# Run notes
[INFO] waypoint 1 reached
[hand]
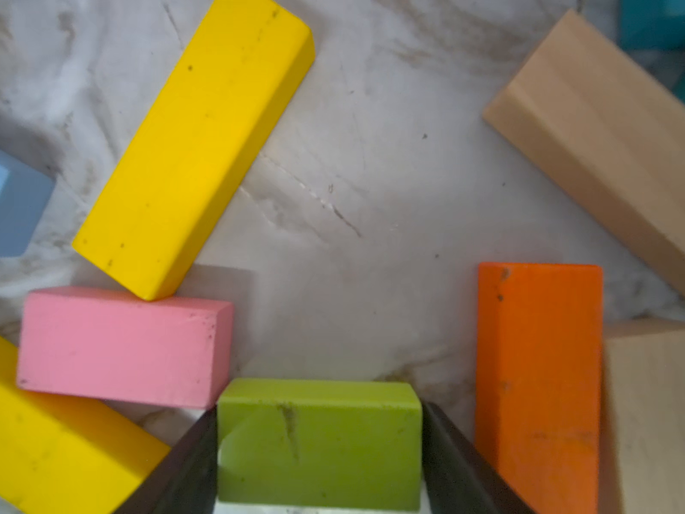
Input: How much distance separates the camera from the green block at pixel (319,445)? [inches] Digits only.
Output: 3.2
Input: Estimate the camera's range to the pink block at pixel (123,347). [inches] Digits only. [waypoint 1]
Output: 3.2
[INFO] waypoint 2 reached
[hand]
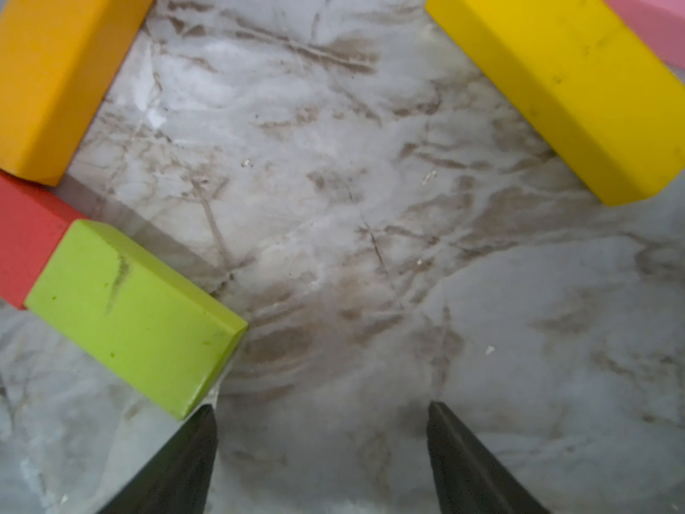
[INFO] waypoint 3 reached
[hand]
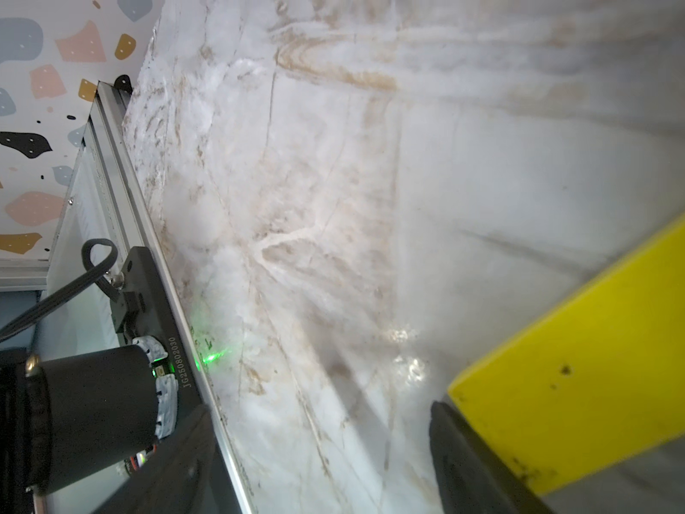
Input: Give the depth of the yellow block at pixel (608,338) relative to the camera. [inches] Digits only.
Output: 2.8
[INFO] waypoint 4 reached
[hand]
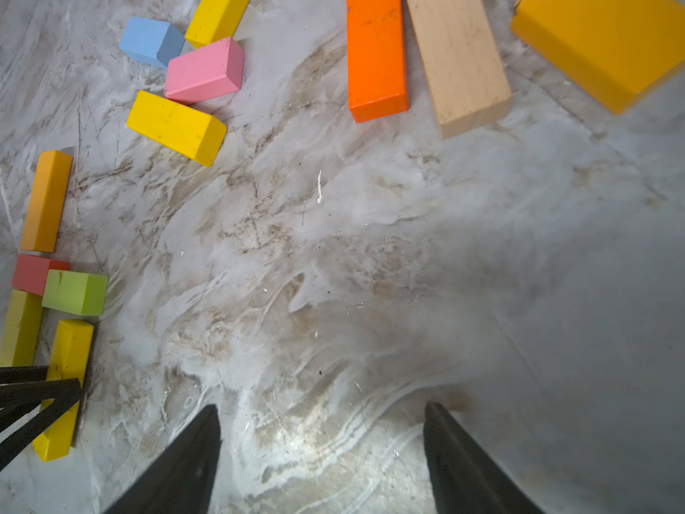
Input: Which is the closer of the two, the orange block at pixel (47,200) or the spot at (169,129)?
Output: spot at (169,129)
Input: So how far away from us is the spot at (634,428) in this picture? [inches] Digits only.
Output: 4.3
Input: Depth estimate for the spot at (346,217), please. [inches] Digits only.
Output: 6.2
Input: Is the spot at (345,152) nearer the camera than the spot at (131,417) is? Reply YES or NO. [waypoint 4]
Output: YES
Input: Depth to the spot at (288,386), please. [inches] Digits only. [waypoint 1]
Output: 3.5
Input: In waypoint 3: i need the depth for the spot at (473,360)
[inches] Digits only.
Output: 3.7
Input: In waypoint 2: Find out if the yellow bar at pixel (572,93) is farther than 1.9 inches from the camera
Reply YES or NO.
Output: YES
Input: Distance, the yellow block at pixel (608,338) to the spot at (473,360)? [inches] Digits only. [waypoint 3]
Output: 1.3
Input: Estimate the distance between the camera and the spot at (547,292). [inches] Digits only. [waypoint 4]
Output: 4.8
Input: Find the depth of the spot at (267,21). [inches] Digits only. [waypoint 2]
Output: 4.0
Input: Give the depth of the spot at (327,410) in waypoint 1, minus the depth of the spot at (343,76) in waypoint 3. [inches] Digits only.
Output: -1.7
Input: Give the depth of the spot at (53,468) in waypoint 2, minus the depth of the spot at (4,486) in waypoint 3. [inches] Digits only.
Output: -1.1
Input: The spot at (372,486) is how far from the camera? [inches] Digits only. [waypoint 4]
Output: 5.3
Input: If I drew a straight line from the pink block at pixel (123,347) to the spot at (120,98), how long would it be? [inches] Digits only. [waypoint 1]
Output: 3.1
